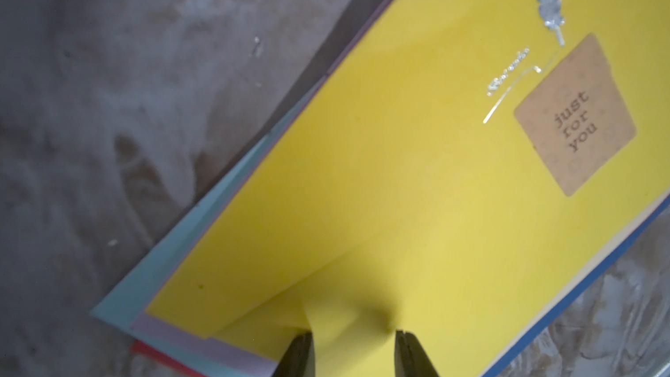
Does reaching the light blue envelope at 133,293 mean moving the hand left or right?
left

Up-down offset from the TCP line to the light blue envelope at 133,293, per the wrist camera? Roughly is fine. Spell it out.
three centimetres up

